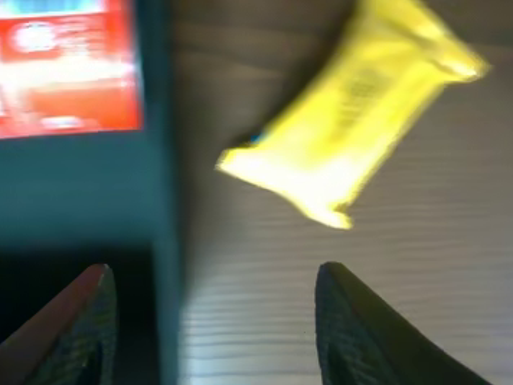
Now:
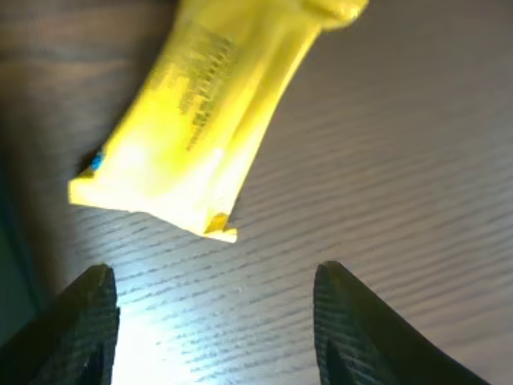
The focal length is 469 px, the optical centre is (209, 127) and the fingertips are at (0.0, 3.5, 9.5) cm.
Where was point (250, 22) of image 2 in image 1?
[396, 63]
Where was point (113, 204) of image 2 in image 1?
[252, 177]
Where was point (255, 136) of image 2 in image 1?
[382, 147]
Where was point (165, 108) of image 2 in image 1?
[320, 109]
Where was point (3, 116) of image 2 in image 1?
[187, 91]
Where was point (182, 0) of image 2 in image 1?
[343, 38]
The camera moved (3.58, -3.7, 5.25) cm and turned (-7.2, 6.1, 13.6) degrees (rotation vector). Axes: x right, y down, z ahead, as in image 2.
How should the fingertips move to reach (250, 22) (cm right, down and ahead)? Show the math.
Same point in image 1: (396, 63)
Lens distortion: small
With the camera's turn undone = (396, 63) rotated by (7.2, -6.1, -13.6) degrees = (319, -31)
Shift in x = 319 - 250 = 69 px
Pixels from centre = 319 - 209 = 110 px
Depth = (focal length · move right - pixels from centre · move ahead) / shift = (469 · 3.58 - 110 · 5.25) / 69 = (1679.02 - 577.5) / 69 = 1101.52 / 69 = 16.0 cm
Right of the camera = (x - centre x) · depth / focal length = (250 - 209) · 16.0 / 469 = 1.4 cm
Down from the camera = (y - centre y) · depth / focal length = (22 - 127) · 16.0 / 469 = -3.6 cm
Offset = (right, down, depth) - fingertips = (1.4, -3.6, 16.0) - (0.0, 3.5, 9.5) = (1.4, -7.1, 6.5) cm
If I closed now, would that point be between the fingertips? no
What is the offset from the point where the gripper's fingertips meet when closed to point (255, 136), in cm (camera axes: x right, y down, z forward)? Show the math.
Same point in image 1: (382, 147)
Lens distortion: small
With the camera's turn undone = (382, 147) rotated by (7.2, -6.1, -13.6) degrees = (322, 54)
Shift in y = 54 - 136 = -82 px
Pixels from centre = 54 - 127 = -73 px
Depth = (focal length · move down - pixels from centre · move ahead) / shift = (469 · (-3.7) - (-73) · 5.25) / (-82) = (-1735.3 - (-383.25)) / (-82) = -1352.05 / (-82) = 16.5 cm
Right of the camera = (x - centre x) · depth / focal length = (255 - 209) · 16.5 / 469 = 1.6 cm
Down from the camera = (y - centre y) · depth / focal length = (136 - 127) · 16.5 / 469 = 0.3 cm
Offset = (right, down, depth) - fingertips = (1.6, 0.3, 16.5) - (0.0, 3.5, 9.5) = (1.6, -3.2, 7.0) cm
If I closed now, would that point be between the fingertips? no
